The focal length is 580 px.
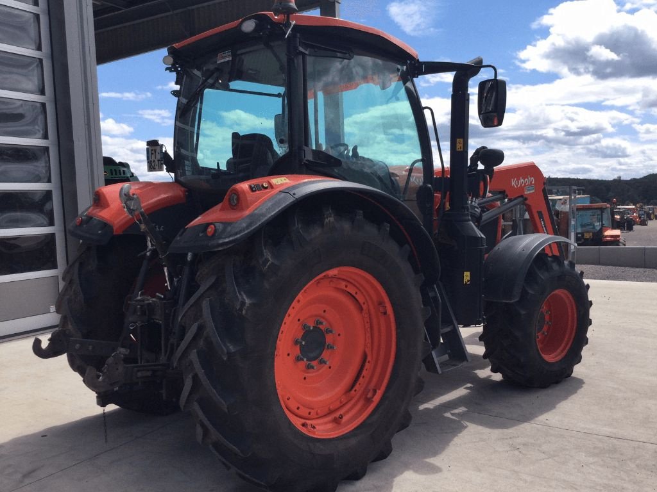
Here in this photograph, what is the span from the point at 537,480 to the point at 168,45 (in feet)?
44.6

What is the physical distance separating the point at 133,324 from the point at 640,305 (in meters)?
6.96

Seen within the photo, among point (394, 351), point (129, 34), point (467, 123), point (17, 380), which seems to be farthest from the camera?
point (129, 34)

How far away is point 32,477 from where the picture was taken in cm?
304

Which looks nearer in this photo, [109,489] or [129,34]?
[109,489]

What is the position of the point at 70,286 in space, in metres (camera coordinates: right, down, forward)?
(-1.55, 0.24, 3.51)

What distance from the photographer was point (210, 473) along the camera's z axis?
3.01 meters

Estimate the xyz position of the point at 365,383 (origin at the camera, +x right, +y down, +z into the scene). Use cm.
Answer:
(20, 74, 312)

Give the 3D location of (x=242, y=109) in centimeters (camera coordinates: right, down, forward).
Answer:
(-50, -80, 340)

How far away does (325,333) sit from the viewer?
2.98 m

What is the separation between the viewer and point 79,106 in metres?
6.87

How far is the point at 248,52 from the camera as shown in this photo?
3.30 meters

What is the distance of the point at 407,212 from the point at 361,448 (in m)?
1.23

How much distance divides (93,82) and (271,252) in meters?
5.49

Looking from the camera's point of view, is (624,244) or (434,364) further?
(624,244)

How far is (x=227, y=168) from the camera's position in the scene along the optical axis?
11.2ft

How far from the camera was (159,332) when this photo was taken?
131 inches

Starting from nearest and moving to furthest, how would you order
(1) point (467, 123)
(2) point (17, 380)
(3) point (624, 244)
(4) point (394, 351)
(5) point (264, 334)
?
(5) point (264, 334) < (4) point (394, 351) < (1) point (467, 123) < (2) point (17, 380) < (3) point (624, 244)

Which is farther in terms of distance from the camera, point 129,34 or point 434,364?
point 129,34

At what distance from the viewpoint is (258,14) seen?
298 centimetres

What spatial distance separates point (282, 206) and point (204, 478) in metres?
1.48

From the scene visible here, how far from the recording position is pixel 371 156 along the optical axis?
356cm

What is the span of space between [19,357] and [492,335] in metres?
4.34
